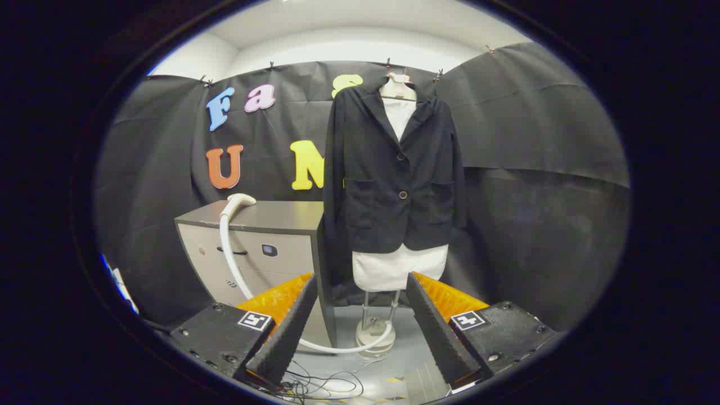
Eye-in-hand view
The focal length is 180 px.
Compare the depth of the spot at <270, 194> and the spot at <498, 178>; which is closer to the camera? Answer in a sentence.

Pretty sure it's the spot at <498, 178>.

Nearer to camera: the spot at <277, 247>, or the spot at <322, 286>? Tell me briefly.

The spot at <277, 247>.

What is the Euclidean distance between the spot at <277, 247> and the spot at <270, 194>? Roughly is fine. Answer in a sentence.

That's roughly 610 millimetres.

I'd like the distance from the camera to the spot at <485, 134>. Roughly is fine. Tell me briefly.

About 614 millimetres from the camera.

